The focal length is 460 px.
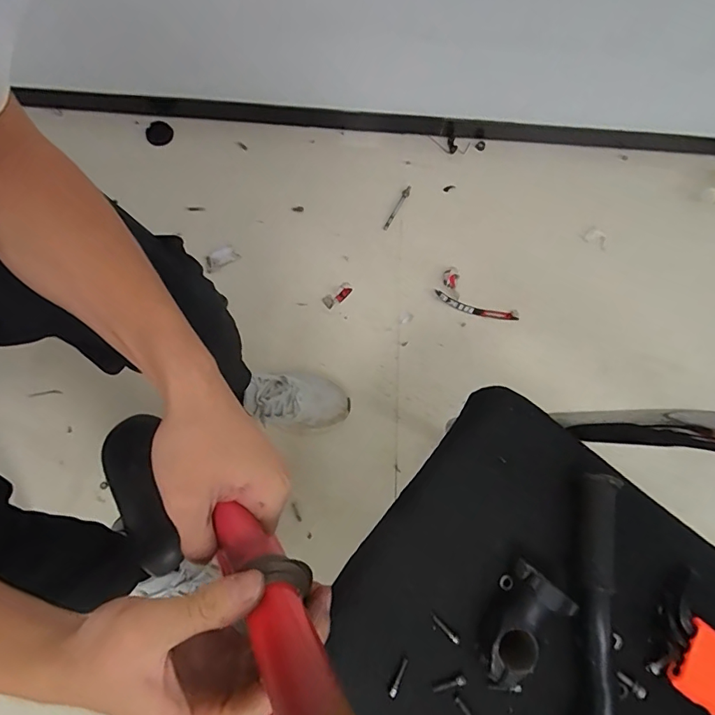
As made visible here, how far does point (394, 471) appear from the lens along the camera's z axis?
2.764ft

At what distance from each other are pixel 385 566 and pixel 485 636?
91 millimetres

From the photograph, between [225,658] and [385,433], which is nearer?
[225,658]

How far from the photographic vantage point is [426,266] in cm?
95.3

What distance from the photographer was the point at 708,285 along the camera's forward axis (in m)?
0.96

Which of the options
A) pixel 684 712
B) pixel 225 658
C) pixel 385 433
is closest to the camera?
pixel 225 658

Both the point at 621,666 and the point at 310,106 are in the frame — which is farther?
the point at 310,106

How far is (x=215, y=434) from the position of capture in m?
0.27

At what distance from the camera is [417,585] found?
37.3 centimetres

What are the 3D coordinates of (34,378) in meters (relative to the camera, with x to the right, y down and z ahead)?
(-0.591, 0.038, 0.850)

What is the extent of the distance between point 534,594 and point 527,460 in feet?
0.35

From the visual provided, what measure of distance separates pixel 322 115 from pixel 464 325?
517mm

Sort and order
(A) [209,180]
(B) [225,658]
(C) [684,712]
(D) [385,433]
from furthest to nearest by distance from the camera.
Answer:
(A) [209,180] > (D) [385,433] > (C) [684,712] > (B) [225,658]

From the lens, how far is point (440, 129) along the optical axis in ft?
3.27

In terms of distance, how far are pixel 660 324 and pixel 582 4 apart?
0.62 metres

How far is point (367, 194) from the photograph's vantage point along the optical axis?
977 millimetres

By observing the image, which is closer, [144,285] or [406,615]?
[144,285]

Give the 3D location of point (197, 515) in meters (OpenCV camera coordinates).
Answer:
(-0.088, 0.088, 0.257)

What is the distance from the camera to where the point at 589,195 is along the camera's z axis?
1.01 metres

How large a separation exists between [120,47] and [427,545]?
107.7cm

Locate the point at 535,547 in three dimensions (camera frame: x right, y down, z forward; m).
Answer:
(0.145, 0.154, 0.378)

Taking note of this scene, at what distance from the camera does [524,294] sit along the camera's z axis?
3.094 feet

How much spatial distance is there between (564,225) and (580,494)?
0.78 metres
